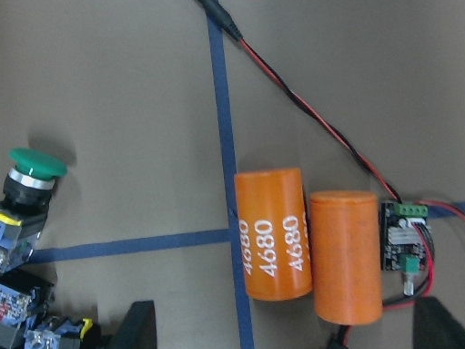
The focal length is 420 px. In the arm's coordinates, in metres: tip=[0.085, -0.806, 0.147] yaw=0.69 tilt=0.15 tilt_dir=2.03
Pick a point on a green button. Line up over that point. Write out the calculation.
Green button: at (36, 164)
Spot straight below the gripper: (264, 254)
Gap right in the picture ≈ -0.149 m
Gap up in the picture ≈ 0.060 m
Picture right, in the arm's axes = (cos(yaw), sin(yaw)) = (cos(0.69), sin(0.69)) = (0.771, 0.637)
Picture up, in the arm's axes = (-sin(yaw), cos(yaw)) = (-0.637, 0.771)
Move = gap right · picture right + gap up · picture up = -0.149 · (0.771, 0.637) + 0.060 · (-0.637, 0.771) = (-0.153, -0.049) m
Target = tip + move = (0.085, -0.806) + (-0.153, -0.049) = (-0.068, -0.855) m
Length of the move = √((-0.153)² + (-0.049)²) = 0.161 m
Already lined up (within 0.02 m)? 0.161 ≥ 0.02, so no
